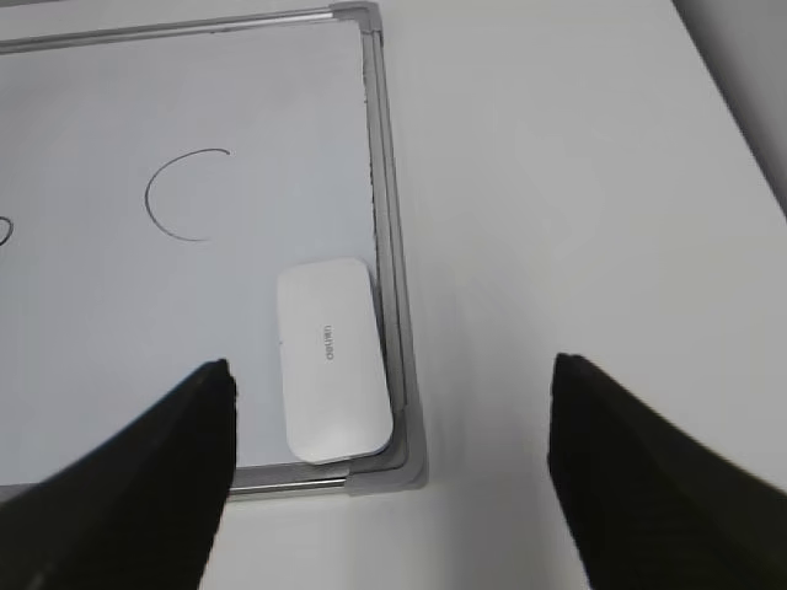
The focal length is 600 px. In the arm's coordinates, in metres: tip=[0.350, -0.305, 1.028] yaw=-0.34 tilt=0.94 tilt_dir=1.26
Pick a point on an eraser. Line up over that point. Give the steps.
Eraser: at (330, 359)
Spot straight below the gripper: (405, 530)
Offset right in the picture ~ -0.040 m
Offset up in the picture ~ 0.088 m
Picture right, in the arm's axes = (cos(yaw), sin(yaw)) = (cos(-0.34), sin(-0.34)) = (0.943, -0.333)
Picture up, in the arm's axes = (-sin(yaw), cos(yaw)) = (0.333, 0.943)
Move = offset right * picture right + offset up * picture up = -0.040 * (0.943, -0.333) + 0.088 * (0.333, 0.943) = (-0.008, 0.096) m
Target = tip + move = (0.350, -0.305) + (-0.008, 0.096) = (0.342, -0.209) m
Distance to move = sqrt((-0.008)**2 + 0.096**2) = 0.096 m
Already lined up (within 0.02 m)? 0.096 >= 0.02, so no
